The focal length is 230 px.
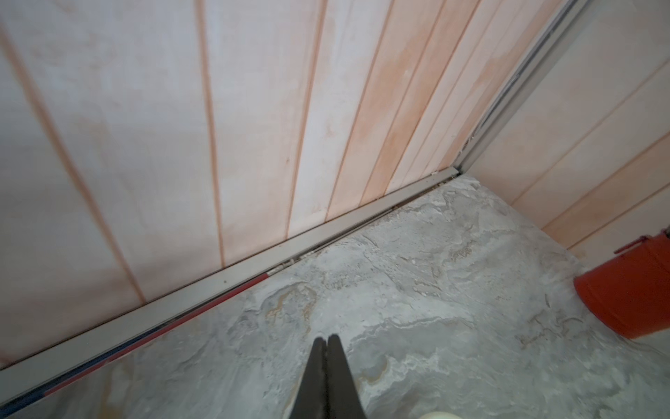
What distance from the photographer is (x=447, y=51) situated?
25.6 centimetres

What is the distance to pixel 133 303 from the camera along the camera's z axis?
0.608 feet

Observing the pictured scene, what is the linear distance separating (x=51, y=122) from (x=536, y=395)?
0.406 m

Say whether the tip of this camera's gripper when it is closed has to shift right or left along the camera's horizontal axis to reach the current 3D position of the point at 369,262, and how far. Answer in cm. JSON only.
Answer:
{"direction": "right", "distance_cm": 4.8}

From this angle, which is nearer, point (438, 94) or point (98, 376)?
point (98, 376)

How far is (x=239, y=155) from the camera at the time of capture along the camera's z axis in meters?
0.167

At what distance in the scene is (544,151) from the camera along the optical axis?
460 mm

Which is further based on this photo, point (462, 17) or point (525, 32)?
point (525, 32)

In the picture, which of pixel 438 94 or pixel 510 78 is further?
pixel 510 78

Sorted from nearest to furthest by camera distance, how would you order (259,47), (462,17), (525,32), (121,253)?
(259,47) < (121,253) < (462,17) < (525,32)

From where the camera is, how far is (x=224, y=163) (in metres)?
0.162

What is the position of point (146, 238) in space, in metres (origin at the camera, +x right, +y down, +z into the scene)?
(-0.122, 0.015, 0.157)

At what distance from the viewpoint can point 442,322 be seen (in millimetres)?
255

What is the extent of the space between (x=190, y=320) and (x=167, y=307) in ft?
0.080

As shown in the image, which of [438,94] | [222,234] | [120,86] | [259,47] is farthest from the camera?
[438,94]

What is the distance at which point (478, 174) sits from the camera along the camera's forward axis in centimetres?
55.0

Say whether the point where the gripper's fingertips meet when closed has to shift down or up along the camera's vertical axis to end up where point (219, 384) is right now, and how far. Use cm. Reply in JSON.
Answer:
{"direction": "down", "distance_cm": 6.3}

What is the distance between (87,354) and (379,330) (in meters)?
0.226

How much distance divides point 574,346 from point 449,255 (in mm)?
172

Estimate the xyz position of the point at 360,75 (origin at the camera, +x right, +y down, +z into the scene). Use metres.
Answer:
(0.027, -0.109, 0.197)

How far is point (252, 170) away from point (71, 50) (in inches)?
4.15

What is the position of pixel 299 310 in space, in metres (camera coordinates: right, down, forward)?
(-0.027, 0.084, 0.217)

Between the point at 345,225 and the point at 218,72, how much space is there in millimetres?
225

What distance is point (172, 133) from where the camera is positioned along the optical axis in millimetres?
129

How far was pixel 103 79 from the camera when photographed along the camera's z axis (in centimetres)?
9.8

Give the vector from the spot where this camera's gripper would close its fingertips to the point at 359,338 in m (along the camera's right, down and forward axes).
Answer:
(0.029, 0.057, 0.123)

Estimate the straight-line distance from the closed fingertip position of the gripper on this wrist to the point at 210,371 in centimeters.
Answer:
12.8
